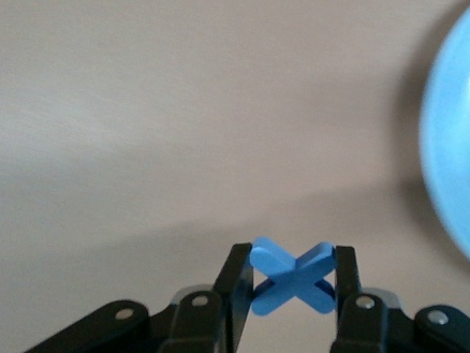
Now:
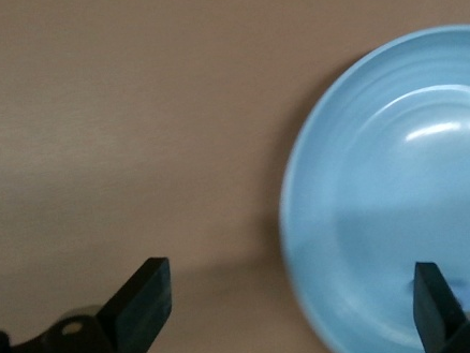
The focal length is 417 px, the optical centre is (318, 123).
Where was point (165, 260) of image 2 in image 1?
on the gripper
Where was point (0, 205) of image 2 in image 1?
[114, 152]
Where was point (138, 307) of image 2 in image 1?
on the gripper
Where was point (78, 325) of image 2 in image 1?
on the gripper
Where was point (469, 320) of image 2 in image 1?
on the gripper
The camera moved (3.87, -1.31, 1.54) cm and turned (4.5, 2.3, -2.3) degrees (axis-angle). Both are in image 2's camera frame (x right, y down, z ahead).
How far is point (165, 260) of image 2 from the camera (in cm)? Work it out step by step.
Match in image 1: it moves with the camera, so can't triangulate
Depth by eye ≈ 14.8 cm
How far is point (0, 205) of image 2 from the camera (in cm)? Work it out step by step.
Match in image 1: (114, 152)
Lens distortion: small
Corrected for the turn = (114, 152) rotated by (-4.5, -2.3, 2.3) degrees = (89, 177)
Shift in x = 89 − 0 = 89 px
Pixels from centre = 89 − 318 = -229 px
Depth = (focal length × move right − pixels from centre × move ahead) ÷ shift = (417 × 3.87 − (-229) × 1.54) ÷ 89 = (1613.79 − (-352.66)) ÷ 89 = 1966.45 ÷ 89 = 22.1 cm
